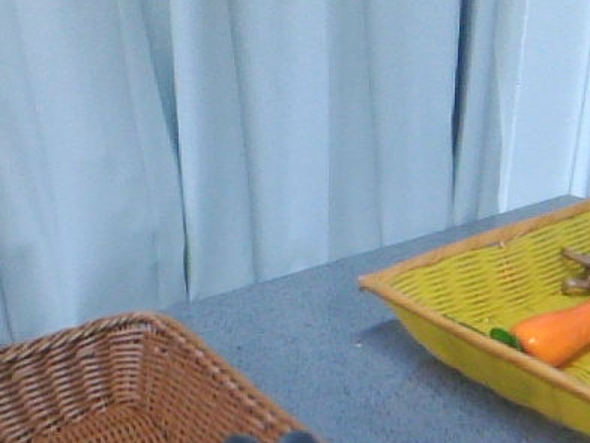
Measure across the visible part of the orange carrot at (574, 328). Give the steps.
True span ≈ 3.3 cm
Edge pixels: (568, 308), (582, 349)
Apparent span = √((582 − 568)² + (349 − 308)²) = 43 px
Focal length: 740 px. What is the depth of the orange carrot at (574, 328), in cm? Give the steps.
Depth = focal length × true span ÷ apparent span = 740 × 3.3 ÷ 43 = 56.8 cm
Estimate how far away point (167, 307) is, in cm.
69.1
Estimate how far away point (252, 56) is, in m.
0.664
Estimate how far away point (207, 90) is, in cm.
62.3
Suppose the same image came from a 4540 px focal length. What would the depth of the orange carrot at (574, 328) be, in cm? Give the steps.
Depth = focal length × true span ÷ apparent span = 4540 × 3.3 ÷ 43 = 348.4 cm
